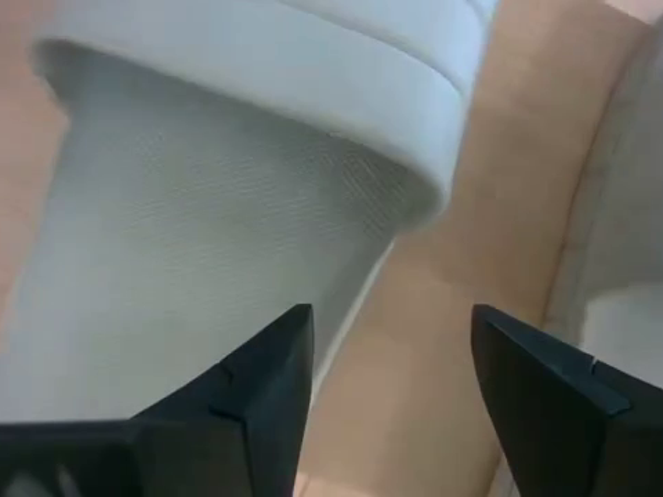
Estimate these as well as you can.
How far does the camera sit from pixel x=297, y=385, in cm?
8.6 cm.
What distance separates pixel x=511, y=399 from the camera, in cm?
8.4 cm.
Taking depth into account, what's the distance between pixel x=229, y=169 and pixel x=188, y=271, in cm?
3.6 cm.
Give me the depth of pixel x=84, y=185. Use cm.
15.3 cm.
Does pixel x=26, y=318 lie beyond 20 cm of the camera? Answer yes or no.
No.
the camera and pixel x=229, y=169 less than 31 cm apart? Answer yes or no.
Yes.
